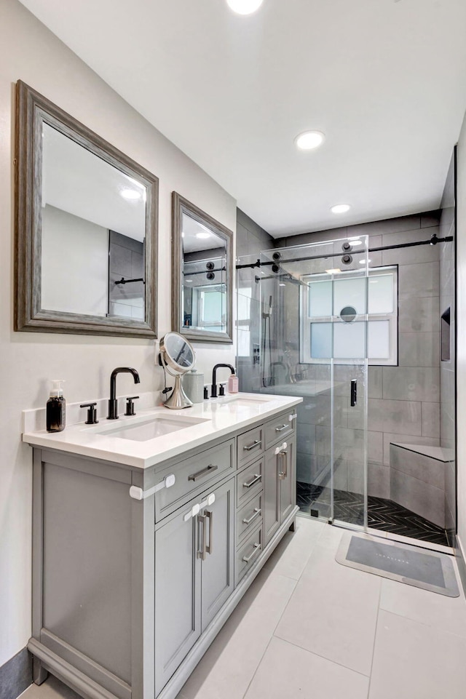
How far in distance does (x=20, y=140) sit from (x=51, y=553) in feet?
4.89

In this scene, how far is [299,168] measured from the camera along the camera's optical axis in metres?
2.23

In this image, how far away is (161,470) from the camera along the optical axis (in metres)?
1.07

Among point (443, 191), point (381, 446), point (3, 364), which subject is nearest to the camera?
point (3, 364)

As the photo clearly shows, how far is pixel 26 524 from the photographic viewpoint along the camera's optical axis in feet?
4.06

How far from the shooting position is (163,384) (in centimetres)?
189

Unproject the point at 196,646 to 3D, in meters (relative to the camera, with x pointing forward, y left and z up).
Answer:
(1.25, 0.13, -1.11)

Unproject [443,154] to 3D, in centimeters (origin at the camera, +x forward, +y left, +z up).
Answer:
(207, -130, 121)

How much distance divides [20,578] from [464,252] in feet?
8.13

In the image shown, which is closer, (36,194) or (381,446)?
(36,194)

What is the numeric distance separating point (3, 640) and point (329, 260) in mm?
2712

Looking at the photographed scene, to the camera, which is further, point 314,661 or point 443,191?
point 443,191

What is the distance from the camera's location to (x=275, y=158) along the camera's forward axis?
2.12m

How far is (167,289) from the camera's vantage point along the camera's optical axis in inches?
75.9

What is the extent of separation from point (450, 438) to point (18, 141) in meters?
2.83

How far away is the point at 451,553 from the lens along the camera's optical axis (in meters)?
2.12

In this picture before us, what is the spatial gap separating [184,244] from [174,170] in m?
0.43

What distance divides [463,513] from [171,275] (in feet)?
6.91

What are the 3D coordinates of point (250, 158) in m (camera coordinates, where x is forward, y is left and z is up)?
(2.12, -0.11, 1.21)

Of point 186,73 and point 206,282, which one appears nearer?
point 186,73

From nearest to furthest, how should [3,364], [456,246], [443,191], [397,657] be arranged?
1. [3,364]
2. [397,657]
3. [456,246]
4. [443,191]

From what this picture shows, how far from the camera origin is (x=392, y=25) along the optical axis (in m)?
1.26

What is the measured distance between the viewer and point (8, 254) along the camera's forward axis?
1.17 m
